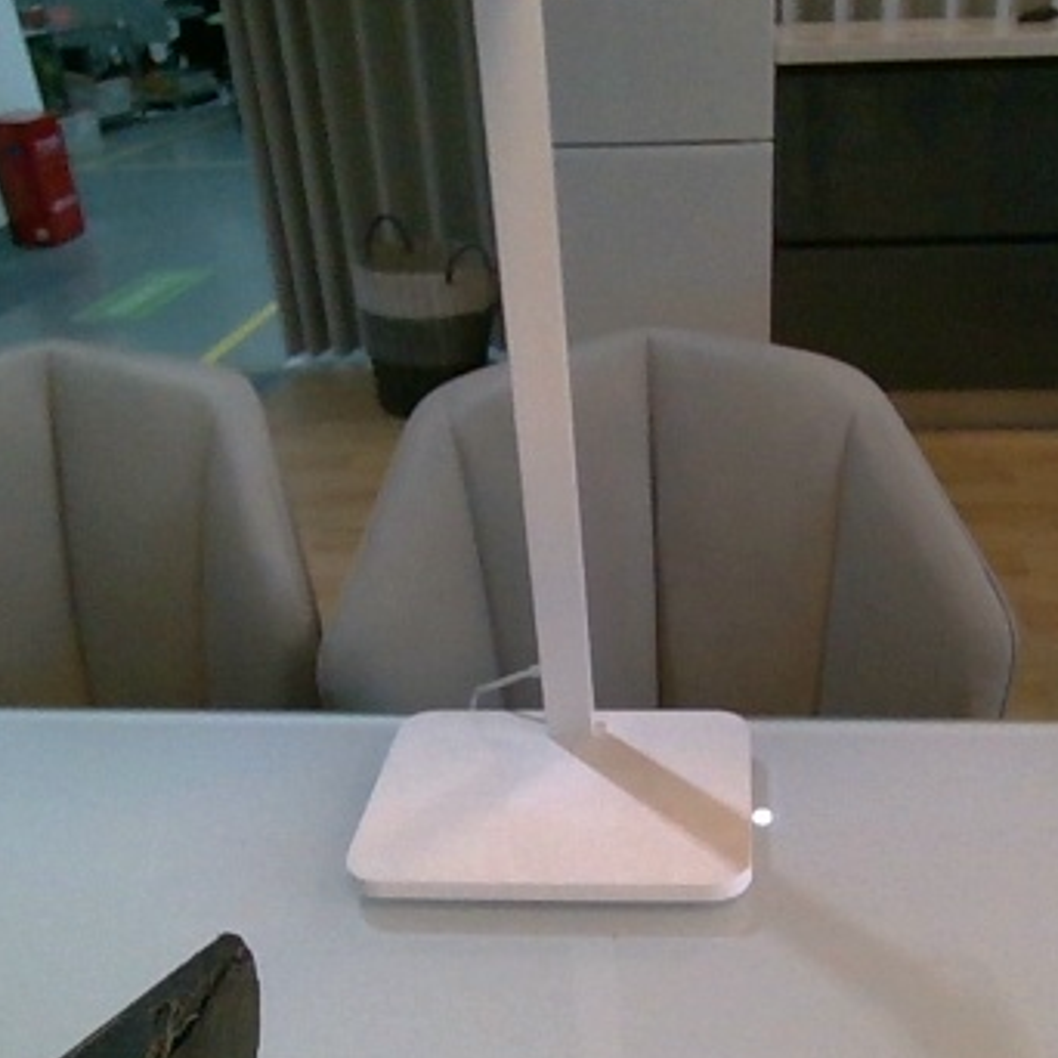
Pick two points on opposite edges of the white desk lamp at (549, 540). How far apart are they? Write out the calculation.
Real size ≈ 39.5 cm
Endpoints: (549, 103), (549, 898)
Size in the image = 898 − 103 = 795 px
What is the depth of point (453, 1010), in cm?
60.5
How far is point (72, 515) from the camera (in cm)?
99.2
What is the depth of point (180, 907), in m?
0.672
